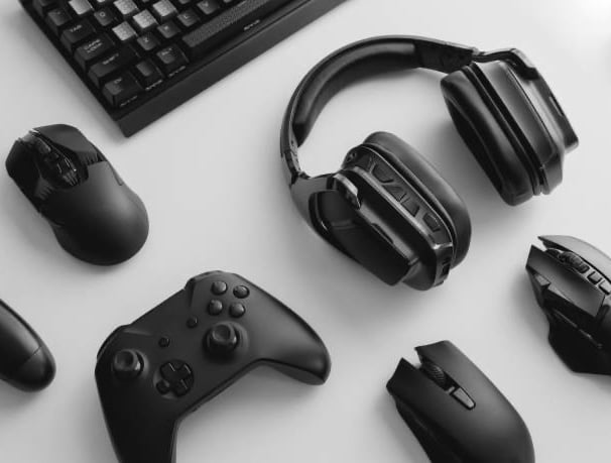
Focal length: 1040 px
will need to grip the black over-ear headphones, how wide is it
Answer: 0.198m
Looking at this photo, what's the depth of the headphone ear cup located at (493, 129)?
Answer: 0.755m
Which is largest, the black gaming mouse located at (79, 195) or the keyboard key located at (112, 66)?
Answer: The black gaming mouse
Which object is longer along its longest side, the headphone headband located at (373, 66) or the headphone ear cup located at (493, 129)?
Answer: The headphone headband
